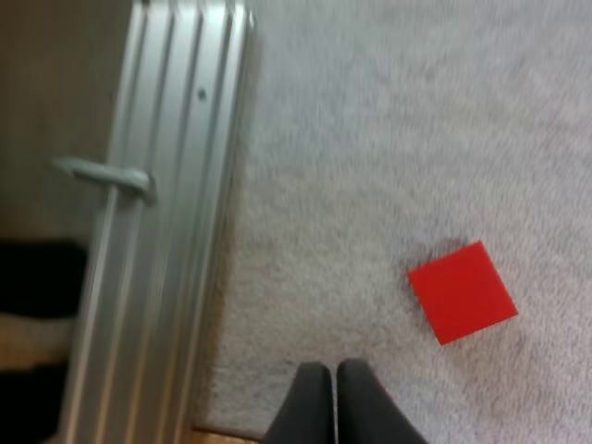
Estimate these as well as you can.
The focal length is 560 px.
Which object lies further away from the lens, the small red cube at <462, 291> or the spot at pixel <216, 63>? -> Probably the spot at pixel <216, 63>.
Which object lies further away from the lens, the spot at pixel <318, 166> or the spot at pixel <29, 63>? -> Probably the spot at pixel <29, 63>.
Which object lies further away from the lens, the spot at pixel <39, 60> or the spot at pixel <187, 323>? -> Probably the spot at pixel <39, 60>.
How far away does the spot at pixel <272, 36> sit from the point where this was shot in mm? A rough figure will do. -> Close to 363 millimetres.
